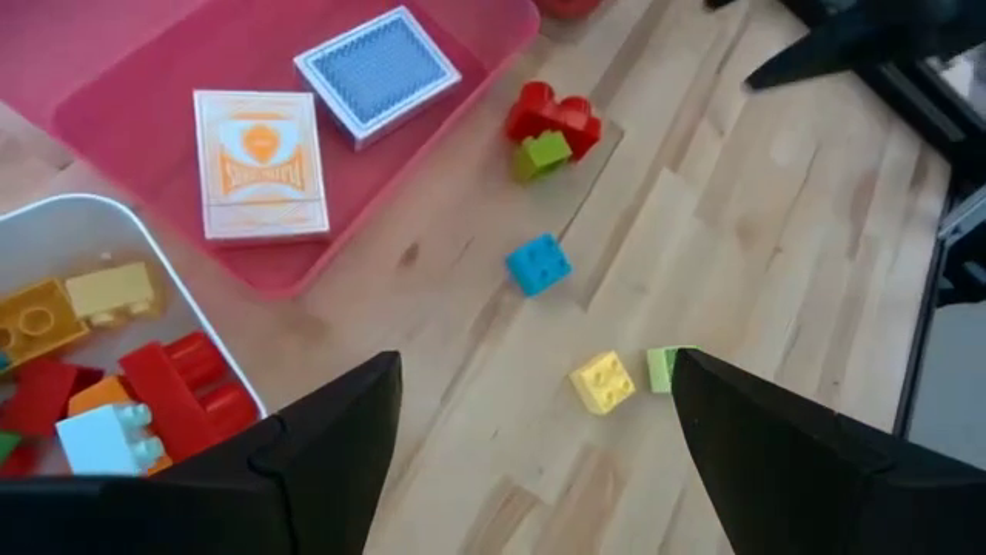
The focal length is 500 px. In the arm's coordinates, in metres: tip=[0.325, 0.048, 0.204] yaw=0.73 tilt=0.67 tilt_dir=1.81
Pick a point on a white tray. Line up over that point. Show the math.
White tray: pixel (63, 245)
Where the gripper would land: (393, 391)
Offset right in the picture ~ -0.162 m
Offset up in the picture ~ 0.065 m
Picture right, in the arm's axes = (cos(yaw), sin(yaw)) = (cos(0.73), sin(0.73)) = (0.745, 0.667)
Picture up, in the arm's axes = (-sin(yaw), cos(yaw)) = (-0.667, 0.745)
Move = offset right * picture right + offset up * picture up = -0.162 * (0.745, 0.667) + 0.065 * (-0.667, 0.745) = (-0.164, -0.060) m
Goal = tip + move = (0.325, 0.048) + (-0.164, -0.060) = (0.161, -0.012) m
Distance to move = sqrt((-0.164)**2 + (-0.060)**2) = 0.175 m
Lined up before moving (within 0.02 m)? 0.175 >= 0.02, so no
